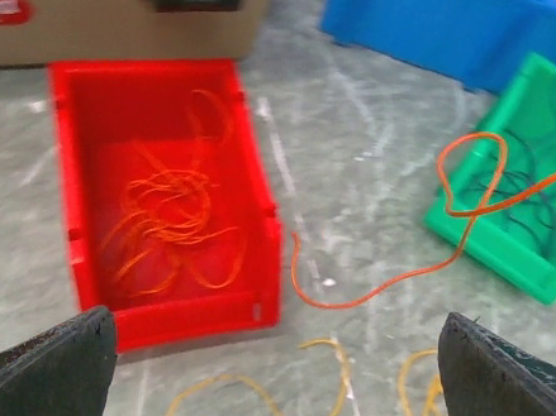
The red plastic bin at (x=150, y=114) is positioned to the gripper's left.
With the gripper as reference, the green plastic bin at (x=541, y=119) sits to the right.
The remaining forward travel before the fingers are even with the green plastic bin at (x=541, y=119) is 0.340 metres.
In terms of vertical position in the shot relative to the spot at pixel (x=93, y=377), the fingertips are further up.
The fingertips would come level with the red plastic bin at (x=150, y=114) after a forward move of 0.243 metres.
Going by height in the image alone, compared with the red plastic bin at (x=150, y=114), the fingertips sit lower.
